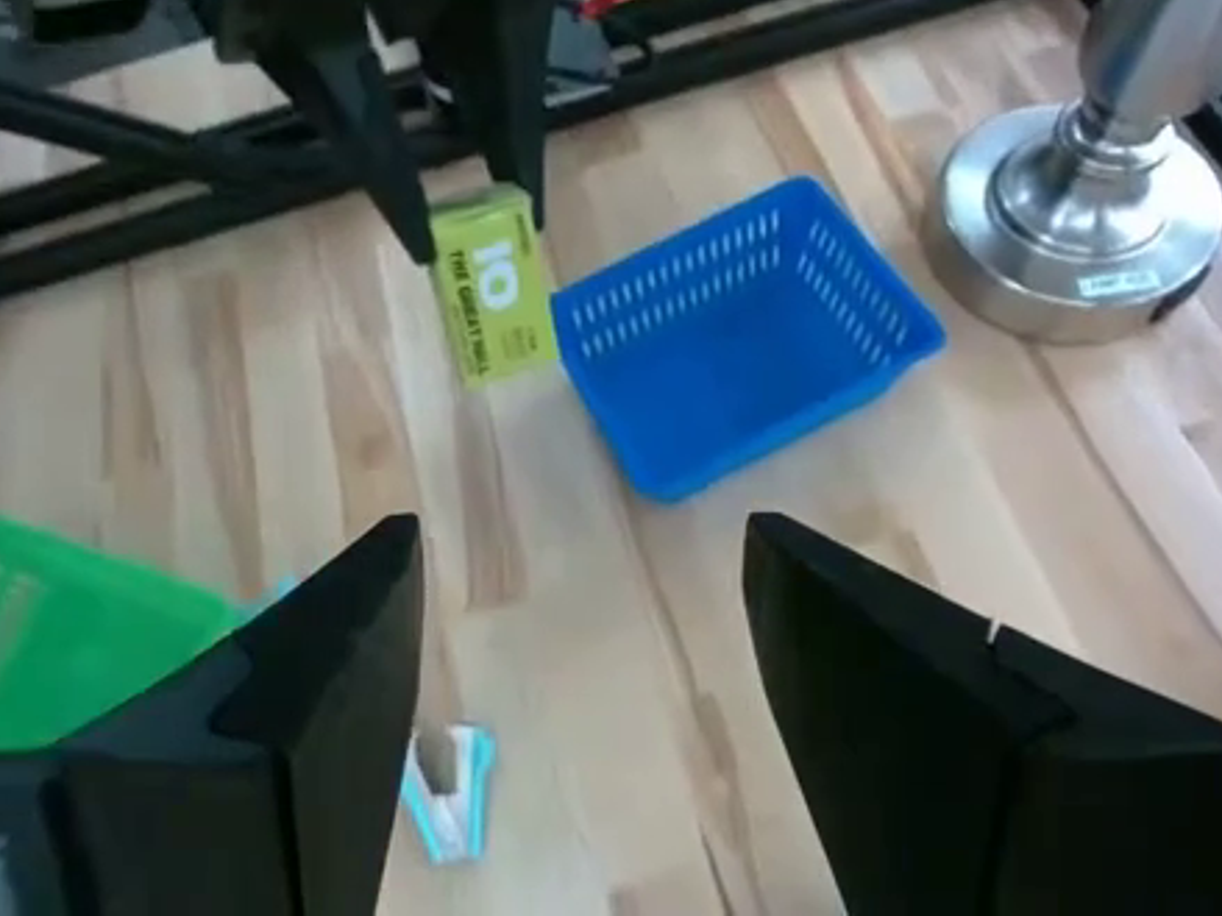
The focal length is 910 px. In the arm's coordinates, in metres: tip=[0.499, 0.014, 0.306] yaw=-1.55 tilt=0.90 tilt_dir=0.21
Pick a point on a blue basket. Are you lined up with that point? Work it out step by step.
Blue basket: pixel (744, 332)
Spot straight below the gripper: (717, 823)
Gap right in the image ~ 0.038 m
Gap up in the image ~ 0.234 m
Image right, in the arm's axes = (cos(yaw), sin(yaw)) = (cos(-1.55), sin(-1.55)) = (0.021, -1.000)
Image up, in the arm's axes = (-sin(yaw), cos(yaw)) = (1.000, 0.021)
Move = gap right * image right + gap up * image up = 0.038 * (0.021, -1.000) + 0.234 * (1.000, 0.021) = (0.235, -0.033) m
Target = tip + move = (0.499, 0.014) + (0.235, -0.033) = (0.734, -0.019) m
Distance to move = sqrt(0.235**2 + (-0.033)**2) = 0.237 m
Lined up (within 0.02 m)? 0.237 >= 0.02, so no
